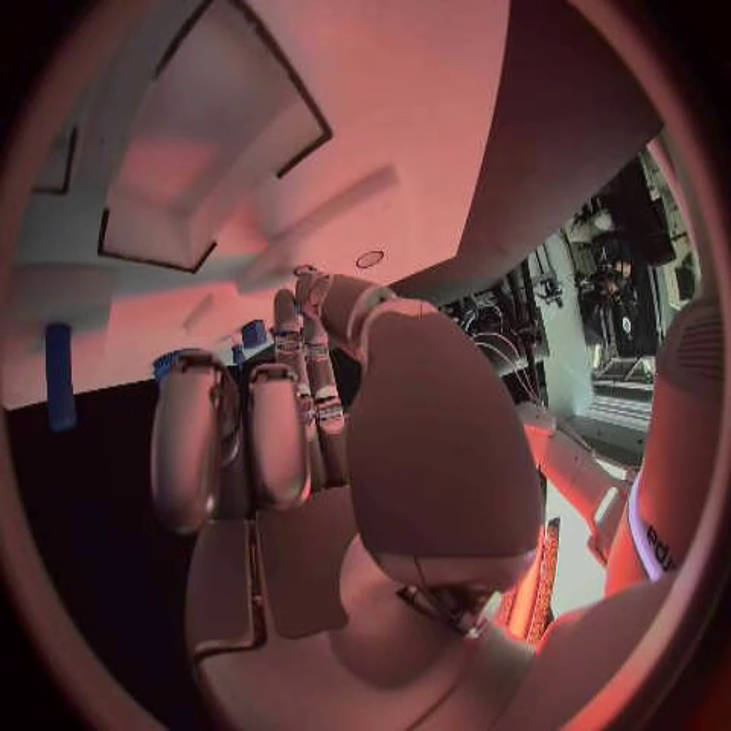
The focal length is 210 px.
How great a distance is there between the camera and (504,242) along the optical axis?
21.9 centimetres

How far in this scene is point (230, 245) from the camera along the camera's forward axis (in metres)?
0.09

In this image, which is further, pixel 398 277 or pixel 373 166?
pixel 398 277

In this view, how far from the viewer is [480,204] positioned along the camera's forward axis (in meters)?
0.12

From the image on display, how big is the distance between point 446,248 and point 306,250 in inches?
6.01

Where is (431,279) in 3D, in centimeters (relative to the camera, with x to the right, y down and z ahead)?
(10.7, -10.4, 29.2)

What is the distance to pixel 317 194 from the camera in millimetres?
80

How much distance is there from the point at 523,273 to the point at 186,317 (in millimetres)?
732

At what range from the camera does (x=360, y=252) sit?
0.14 metres

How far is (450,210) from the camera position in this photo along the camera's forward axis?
0.12 metres

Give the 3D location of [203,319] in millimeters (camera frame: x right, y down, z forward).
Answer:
(-127, -29, 134)

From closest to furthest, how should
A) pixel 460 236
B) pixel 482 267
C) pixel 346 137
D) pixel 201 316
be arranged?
pixel 346 137 < pixel 201 316 < pixel 460 236 < pixel 482 267

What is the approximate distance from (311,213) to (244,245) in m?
0.04

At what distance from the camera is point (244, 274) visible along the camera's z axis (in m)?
0.11

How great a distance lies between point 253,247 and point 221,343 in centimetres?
15.7

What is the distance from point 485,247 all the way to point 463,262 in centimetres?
4.0

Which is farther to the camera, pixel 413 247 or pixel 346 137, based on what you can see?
pixel 413 247

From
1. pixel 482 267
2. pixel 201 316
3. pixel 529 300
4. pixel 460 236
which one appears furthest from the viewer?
pixel 529 300

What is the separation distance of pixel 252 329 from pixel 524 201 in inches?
10.57

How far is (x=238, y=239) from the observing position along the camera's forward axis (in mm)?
84

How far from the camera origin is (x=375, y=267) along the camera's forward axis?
0.17 metres

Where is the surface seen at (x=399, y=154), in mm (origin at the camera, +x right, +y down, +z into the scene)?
(17, -74, 71)

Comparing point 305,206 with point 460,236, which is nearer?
point 305,206
